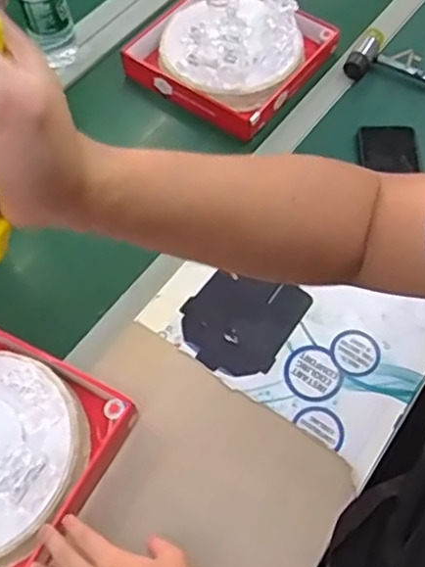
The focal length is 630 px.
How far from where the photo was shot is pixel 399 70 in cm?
90.9

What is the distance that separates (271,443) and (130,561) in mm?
192

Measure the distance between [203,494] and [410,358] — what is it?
27.1 cm

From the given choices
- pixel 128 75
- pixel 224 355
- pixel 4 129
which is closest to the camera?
pixel 4 129

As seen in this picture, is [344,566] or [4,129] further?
[344,566]

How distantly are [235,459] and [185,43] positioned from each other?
54.3 centimetres

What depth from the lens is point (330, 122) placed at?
2.816 ft

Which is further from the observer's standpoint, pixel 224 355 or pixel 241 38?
pixel 241 38

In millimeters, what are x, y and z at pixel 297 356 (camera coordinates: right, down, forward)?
(95, 82, 712)

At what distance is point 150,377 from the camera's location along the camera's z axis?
2.278 feet

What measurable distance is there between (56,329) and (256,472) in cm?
29.4

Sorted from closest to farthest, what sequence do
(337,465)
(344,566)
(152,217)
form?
(152,217), (344,566), (337,465)

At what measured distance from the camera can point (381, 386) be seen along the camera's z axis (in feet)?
2.283

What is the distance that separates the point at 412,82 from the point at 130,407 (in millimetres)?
613

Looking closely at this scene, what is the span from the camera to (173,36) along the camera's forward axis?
0.867 meters

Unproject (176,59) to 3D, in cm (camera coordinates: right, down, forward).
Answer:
(-4.9, -31.3, 87.4)

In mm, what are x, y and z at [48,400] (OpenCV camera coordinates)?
(-155, 110, 615)

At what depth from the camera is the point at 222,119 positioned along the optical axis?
2.856 ft

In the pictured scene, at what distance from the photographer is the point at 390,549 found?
1.722ft

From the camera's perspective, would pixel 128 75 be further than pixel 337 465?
Yes

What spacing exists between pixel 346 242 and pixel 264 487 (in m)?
0.347

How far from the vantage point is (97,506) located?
63.8cm

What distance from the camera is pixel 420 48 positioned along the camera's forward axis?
37.99 inches
